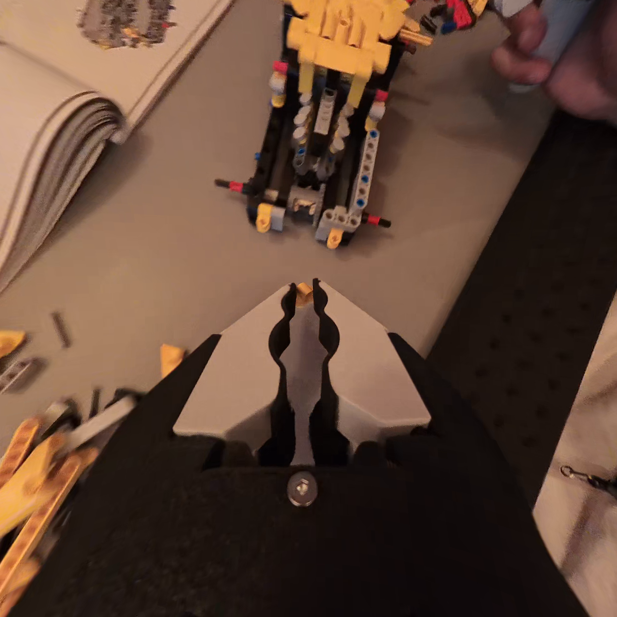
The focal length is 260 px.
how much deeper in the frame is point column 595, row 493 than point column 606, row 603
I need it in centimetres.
2.7

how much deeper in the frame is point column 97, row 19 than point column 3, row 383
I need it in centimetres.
4.7

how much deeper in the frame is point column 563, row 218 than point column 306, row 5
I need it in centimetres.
5.5

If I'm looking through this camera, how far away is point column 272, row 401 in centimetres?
7.0

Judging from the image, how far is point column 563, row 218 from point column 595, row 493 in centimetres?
19.9

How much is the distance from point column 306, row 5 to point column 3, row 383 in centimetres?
26.8

